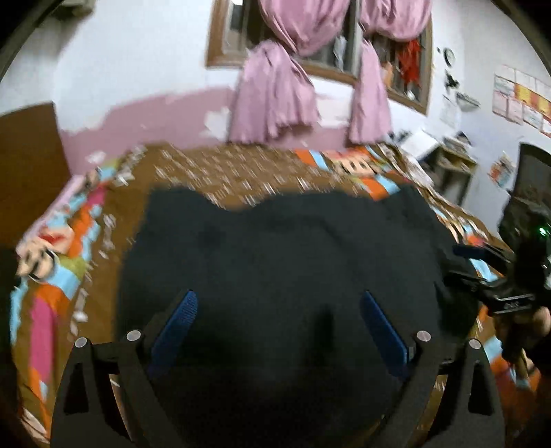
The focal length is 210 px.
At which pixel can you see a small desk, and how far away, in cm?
(451, 165), 118.2 cm

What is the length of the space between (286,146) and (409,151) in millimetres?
863

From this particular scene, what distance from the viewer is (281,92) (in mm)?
869

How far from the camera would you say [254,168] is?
0.76 m

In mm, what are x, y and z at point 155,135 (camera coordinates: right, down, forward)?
(-611, -491, 858)

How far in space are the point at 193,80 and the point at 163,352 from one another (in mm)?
1115

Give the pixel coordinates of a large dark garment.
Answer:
[282,248]

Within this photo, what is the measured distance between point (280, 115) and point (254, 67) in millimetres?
292

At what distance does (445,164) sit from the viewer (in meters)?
1.17

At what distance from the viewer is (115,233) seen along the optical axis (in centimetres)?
36.8

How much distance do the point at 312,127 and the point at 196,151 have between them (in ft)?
2.27

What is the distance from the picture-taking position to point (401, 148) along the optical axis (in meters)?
1.21

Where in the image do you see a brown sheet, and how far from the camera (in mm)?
(240,172), 749 mm

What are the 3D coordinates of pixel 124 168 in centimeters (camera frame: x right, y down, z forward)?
(-56.1, -23.9, 60.5)

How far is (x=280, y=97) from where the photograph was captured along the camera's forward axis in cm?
88.0

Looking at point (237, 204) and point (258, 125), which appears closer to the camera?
point (237, 204)

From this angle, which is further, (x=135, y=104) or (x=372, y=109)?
(x=372, y=109)

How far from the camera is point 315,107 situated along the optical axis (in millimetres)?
1003

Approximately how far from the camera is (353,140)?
1190mm

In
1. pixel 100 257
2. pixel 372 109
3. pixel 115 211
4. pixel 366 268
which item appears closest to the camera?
pixel 366 268
